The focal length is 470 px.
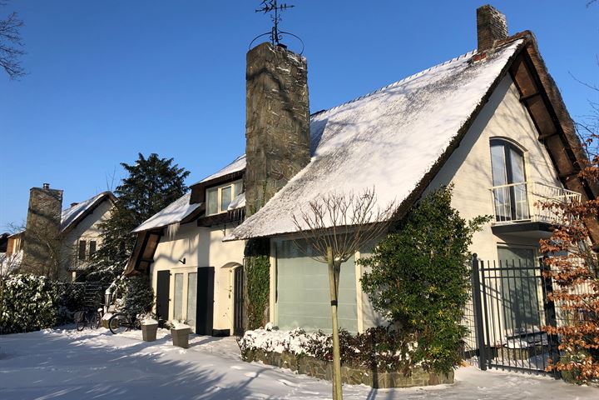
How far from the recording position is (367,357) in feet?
26.7

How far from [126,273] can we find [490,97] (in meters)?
15.4

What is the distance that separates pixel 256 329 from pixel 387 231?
4.22 metres

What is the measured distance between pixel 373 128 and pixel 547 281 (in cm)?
586

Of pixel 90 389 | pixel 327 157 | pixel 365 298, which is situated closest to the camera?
pixel 90 389

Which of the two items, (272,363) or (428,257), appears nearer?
(428,257)

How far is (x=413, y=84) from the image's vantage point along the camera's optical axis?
47.3 feet

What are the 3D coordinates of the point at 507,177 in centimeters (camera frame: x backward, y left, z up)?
(-1230, -547, 58)

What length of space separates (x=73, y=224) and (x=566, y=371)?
2836 cm

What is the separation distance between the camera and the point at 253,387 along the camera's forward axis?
7.78 meters

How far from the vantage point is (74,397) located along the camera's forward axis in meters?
7.17

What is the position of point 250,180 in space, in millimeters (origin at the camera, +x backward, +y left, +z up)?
(-12445, 1298, 522)

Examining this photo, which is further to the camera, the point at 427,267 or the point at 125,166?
the point at 125,166

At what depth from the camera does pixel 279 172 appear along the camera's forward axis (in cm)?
1249

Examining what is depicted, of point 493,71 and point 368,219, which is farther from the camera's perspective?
point 493,71

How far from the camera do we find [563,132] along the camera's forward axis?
1298 centimetres

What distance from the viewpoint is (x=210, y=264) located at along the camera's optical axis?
1573 cm

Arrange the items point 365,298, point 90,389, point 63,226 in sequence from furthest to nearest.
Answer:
point 63,226 → point 365,298 → point 90,389

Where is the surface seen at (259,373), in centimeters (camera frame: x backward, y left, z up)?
(-896, 78, -333)

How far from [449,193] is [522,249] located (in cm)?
453

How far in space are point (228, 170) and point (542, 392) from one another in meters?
10.8

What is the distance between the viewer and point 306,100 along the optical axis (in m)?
13.6

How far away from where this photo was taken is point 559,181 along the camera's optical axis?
14031mm
